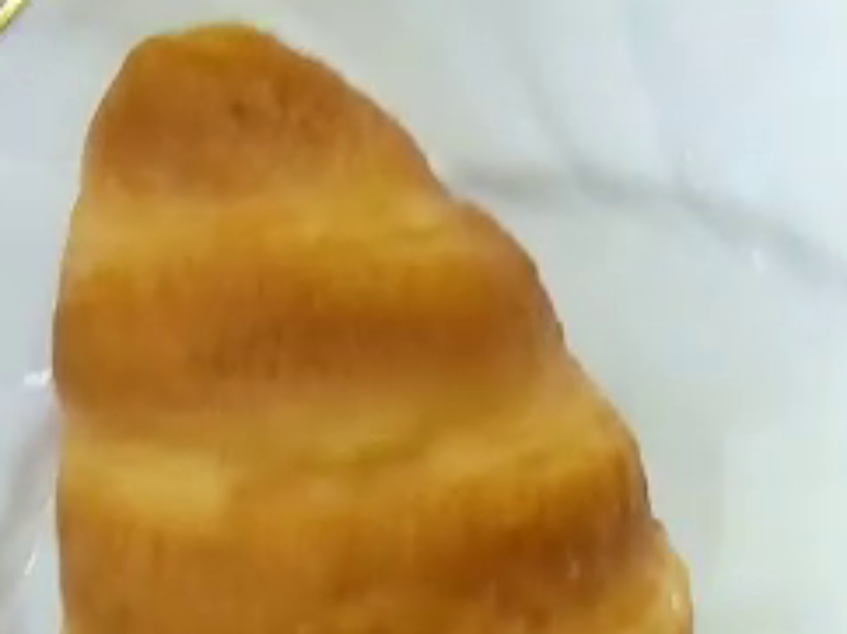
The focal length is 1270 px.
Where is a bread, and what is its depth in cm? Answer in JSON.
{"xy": [351, 576], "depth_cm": 11.2}
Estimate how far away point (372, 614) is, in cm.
11.2
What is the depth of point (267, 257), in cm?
11.1
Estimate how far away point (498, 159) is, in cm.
13.5
